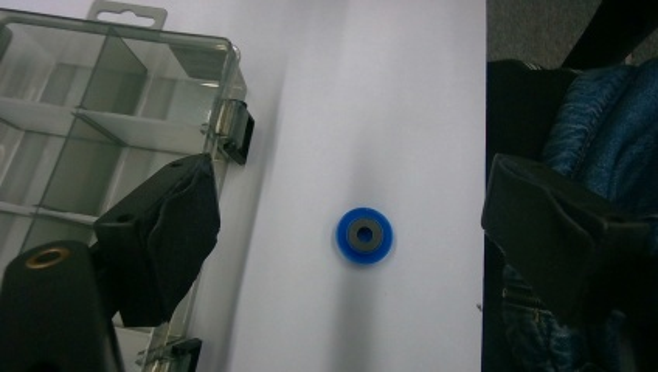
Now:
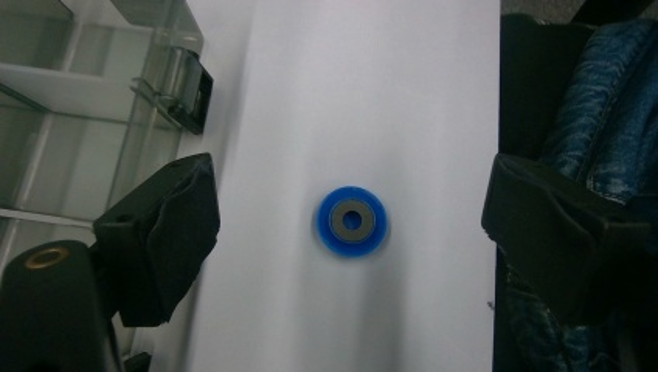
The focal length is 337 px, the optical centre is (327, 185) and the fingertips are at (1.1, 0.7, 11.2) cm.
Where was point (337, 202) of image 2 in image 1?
[353, 219]
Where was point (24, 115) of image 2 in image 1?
[109, 148]
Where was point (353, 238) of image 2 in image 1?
[366, 249]
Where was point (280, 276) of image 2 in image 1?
[305, 280]
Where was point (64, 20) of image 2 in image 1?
[140, 75]
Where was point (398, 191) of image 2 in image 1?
[402, 211]
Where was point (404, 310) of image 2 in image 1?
[407, 310]
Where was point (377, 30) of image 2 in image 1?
[387, 79]
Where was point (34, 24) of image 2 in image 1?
[117, 78]
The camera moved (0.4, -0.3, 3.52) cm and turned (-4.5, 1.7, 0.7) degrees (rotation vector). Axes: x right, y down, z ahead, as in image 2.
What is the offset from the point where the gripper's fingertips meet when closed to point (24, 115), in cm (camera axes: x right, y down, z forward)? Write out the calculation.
Same point in image 1: (109, 148)
Lens distortion: small
Corrected for the turn = (109, 148) rotated by (4.5, -1.7, -0.7) degrees = (91, 123)
Disparity in x = 91 - 24 = 67 px
Pixels from centre = 91 - 327 = -236 px
Depth = (focal length · move right - pixels from centre · move ahead) / disparity = (337 · 0.4 - (-236) · 3.52) / 67 = (134.8 - (-830.72)) / 67 = 965.52 / 67 = 14.4 cm
Right of the camera ≈ -13.1 cm
Down from the camera ≈ -3.0 cm
From the fingertips = (right, down, depth) - fingertips = (-13.1, -3.0, 14.4) - (1.1, 0.7, 11.2) = (-14.2, -3.7, 3.2) cm
Between the fingers? no
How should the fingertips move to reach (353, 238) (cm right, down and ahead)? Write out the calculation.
Same point in image 1: (366, 249)
Lens distortion: small
Corrected for the turn = (366, 249) rotated by (4.5, -1.7, -0.7) degrees = (356, 221)
Disparity in y = 221 - 238 = -17 px
Pixels from centre = 221 - 185 = 36 px
Depth = (focal length · move down - pixels from centre · move ahead) / disparity = (337 · (-0.3) - 36 · 3.52) / (-17) = (-101.1 - 126.72) / (-17) = -227.82 / (-17) = 13.4 cm
Right of the camera = (x - centre x) · depth / focal length = (353 - 327) · 13.4 / 337 = 1.0 cm
Down from the camera = (y - centre y) · depth / focal length = (238 - 185) · 13.4 / 337 = 2.1 cm
From the fingertips = (right, down, depth) - fingertips = (1.0, 2.1, 13.4) - (1.1, 0.7, 11.2) = (-0.1, 1.4, 2.2) cm
Between the fingers? no
